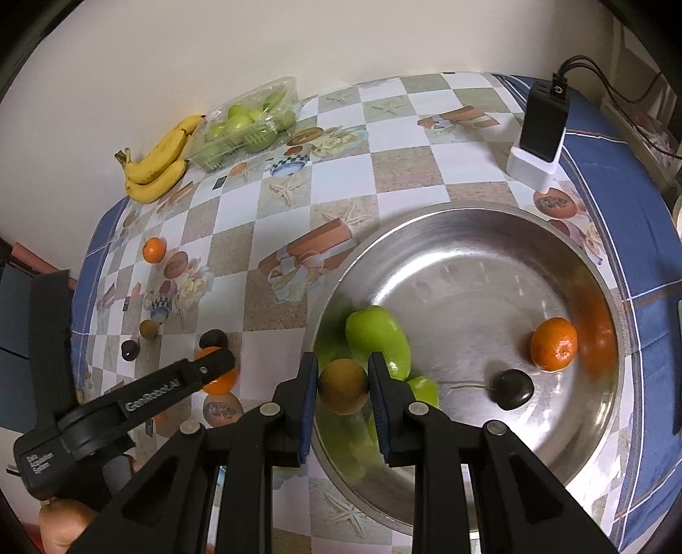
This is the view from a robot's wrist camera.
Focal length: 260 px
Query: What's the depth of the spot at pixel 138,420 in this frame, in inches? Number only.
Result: 3.1
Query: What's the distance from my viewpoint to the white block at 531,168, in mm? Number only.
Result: 172
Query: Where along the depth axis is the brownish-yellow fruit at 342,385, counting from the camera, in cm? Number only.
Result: 10.9
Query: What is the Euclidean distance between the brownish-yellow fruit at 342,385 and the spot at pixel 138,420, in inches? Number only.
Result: 3.8
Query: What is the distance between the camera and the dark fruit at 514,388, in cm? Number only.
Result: 13.1
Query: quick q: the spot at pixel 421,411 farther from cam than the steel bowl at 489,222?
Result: No.
